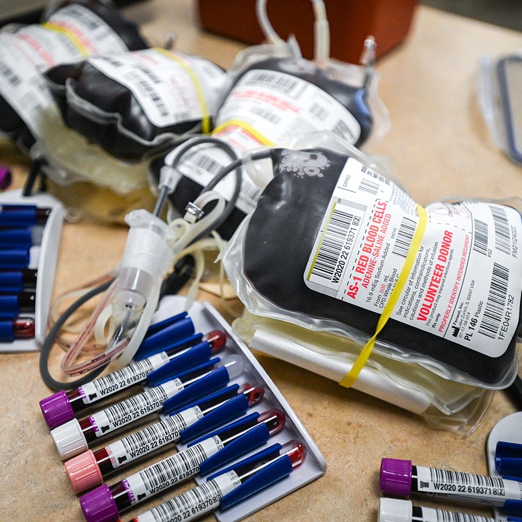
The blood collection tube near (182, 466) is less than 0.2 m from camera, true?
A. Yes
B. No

B

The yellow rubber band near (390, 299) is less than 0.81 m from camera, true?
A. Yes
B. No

A

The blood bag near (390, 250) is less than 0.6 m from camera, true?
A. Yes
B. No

A

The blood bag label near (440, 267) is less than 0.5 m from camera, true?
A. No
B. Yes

B

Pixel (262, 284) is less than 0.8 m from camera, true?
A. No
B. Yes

B

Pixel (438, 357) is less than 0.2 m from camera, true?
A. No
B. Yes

A

